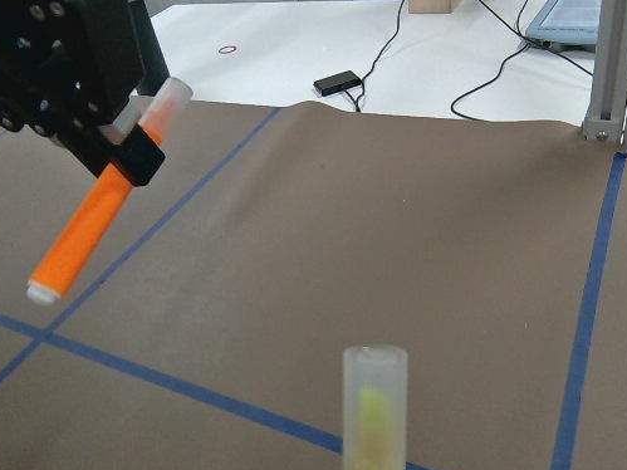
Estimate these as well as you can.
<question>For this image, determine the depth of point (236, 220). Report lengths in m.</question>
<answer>0.569</answer>
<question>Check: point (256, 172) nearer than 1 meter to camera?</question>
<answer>Yes</answer>
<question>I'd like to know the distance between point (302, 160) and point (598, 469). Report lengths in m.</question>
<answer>0.412</answer>
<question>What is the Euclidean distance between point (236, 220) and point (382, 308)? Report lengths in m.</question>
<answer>0.193</answer>
